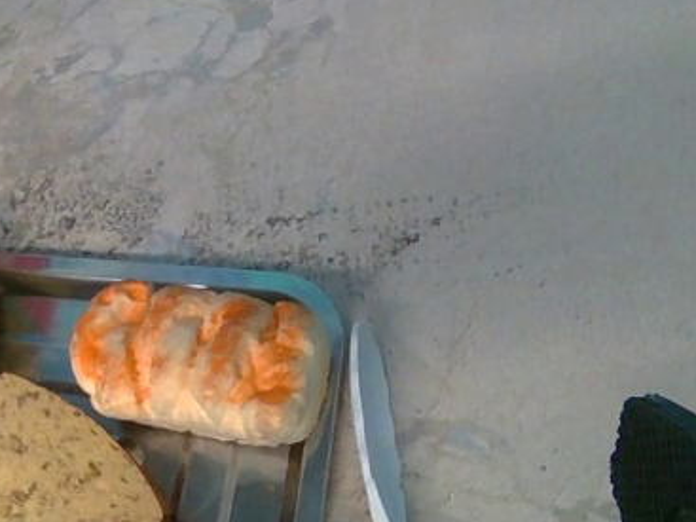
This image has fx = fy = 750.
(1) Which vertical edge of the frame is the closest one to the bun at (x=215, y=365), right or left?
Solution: left
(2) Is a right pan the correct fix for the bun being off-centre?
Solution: no
